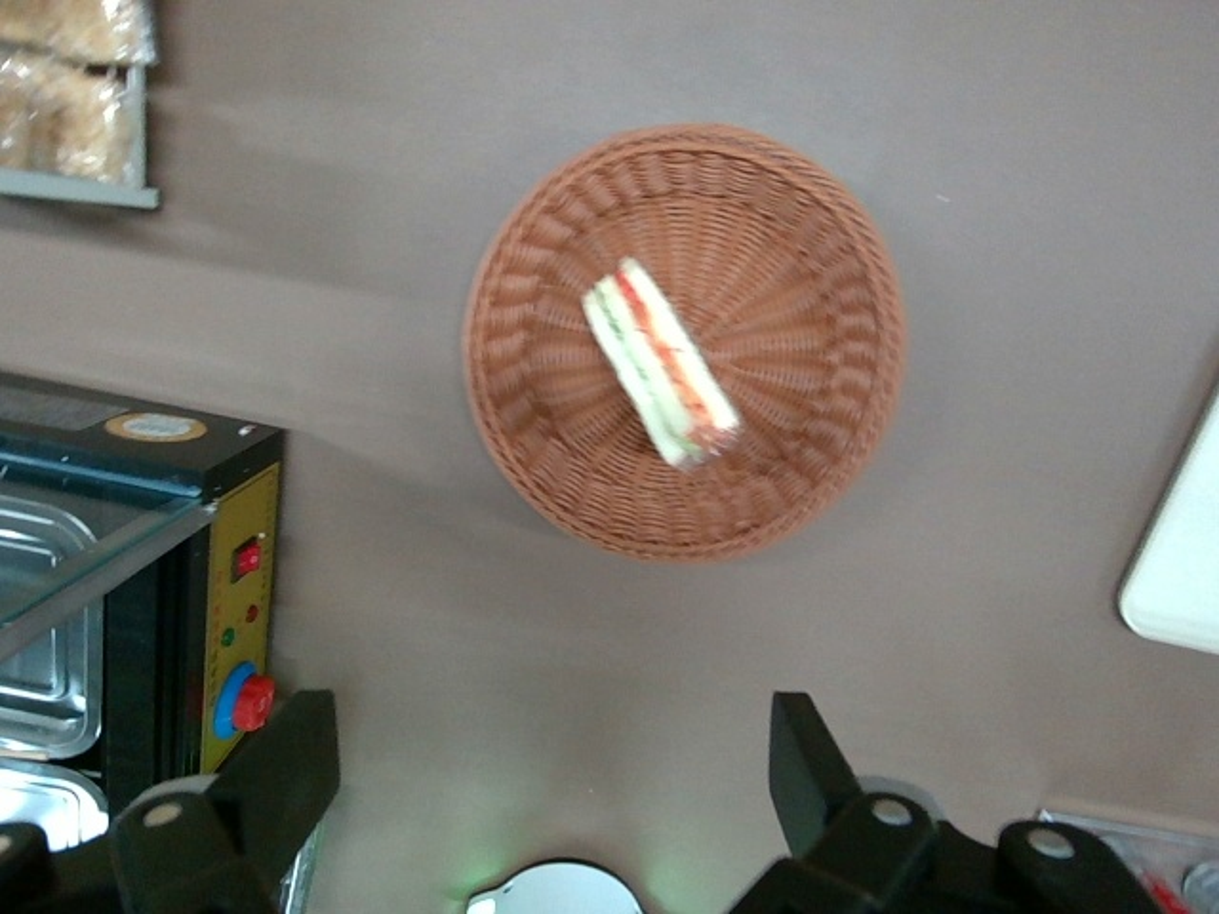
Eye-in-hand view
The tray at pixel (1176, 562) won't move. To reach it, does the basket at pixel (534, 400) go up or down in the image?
Down.

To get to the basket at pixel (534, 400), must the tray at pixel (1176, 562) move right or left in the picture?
Left.

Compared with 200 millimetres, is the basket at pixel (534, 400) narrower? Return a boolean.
False

